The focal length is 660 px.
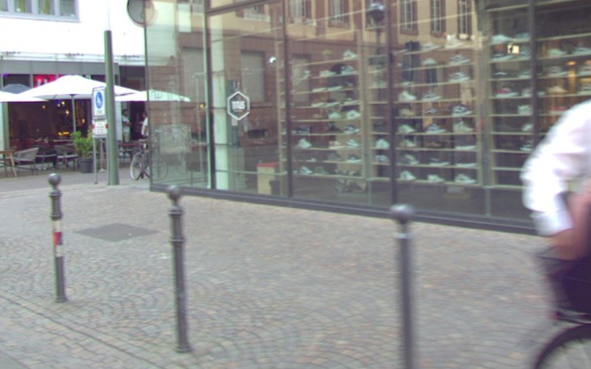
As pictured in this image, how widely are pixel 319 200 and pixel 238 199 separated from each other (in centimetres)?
166

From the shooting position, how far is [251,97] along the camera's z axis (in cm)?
1249

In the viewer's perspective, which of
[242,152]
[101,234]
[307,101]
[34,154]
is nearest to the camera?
[101,234]

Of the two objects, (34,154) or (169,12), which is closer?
(34,154)

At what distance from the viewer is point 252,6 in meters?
10.3

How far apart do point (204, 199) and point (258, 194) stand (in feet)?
4.19

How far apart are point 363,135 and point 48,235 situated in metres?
4.36

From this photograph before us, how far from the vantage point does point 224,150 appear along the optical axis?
1186cm

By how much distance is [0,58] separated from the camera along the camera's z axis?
21898mm

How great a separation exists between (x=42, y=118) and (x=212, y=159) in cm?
1727

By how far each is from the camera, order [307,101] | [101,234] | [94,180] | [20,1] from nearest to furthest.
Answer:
[101,234], [307,101], [94,180], [20,1]

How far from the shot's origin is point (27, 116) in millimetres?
26337

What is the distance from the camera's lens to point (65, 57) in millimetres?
23214

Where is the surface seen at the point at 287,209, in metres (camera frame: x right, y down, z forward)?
(-0.10, 0.34, 9.97)

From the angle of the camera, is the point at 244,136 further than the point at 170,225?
Yes

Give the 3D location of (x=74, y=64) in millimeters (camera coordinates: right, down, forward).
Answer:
(-7641, -4077, 23523)

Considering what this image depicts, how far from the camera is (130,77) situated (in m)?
26.3

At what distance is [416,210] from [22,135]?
2175cm

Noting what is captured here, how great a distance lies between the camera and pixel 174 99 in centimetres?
2646

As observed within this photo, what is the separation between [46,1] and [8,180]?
7262 mm

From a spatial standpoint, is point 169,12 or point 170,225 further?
point 169,12

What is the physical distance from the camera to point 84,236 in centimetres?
893

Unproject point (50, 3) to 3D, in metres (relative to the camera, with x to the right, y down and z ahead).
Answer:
(-8.48, -6.14, 23.43)
